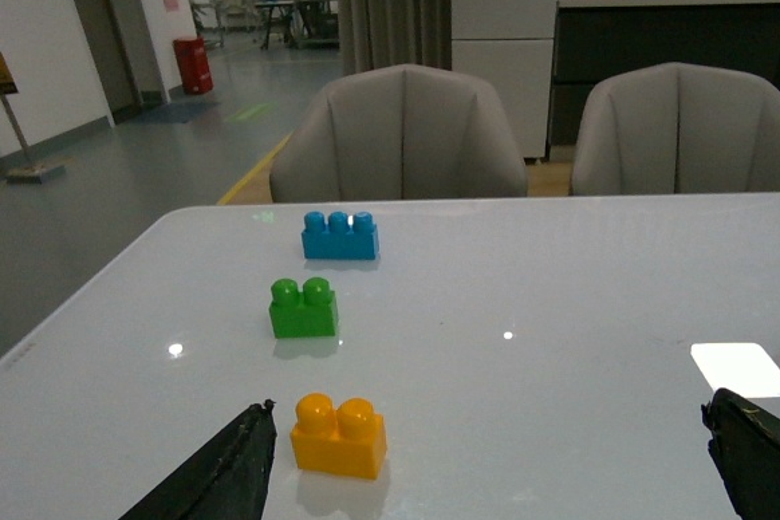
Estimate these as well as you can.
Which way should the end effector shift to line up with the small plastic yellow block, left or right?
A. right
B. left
B.

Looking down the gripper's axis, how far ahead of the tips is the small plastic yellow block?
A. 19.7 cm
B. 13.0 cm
A.

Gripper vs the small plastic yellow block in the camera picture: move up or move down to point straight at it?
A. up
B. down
B.

